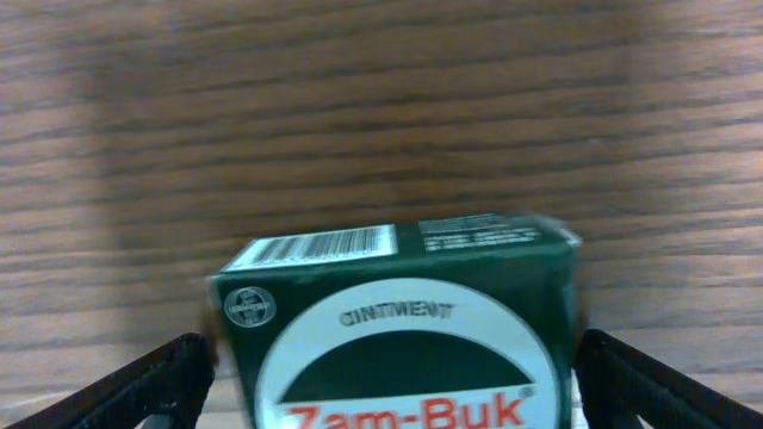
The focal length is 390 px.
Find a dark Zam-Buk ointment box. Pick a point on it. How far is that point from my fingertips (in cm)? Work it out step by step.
Where the fingertips would meet: at (380, 352), depth ≈ 9.5 cm
Dark Zam-Buk ointment box: at (398, 323), depth ≈ 6.4 cm
Ahead = object depth − fingertip depth = 6.4 − 9.5 = -3.1 cm
Right of the fingertips ≈ 0.3 cm
Down from the fingertips ≈ -1.6 cm
Straight-line distance = √(ahead² + right² + down²) = √((-3.1)² + 0.3² + (-1.6)²) = 3.5 cm
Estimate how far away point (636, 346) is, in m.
0.095
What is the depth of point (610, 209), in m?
0.086
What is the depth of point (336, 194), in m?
0.086
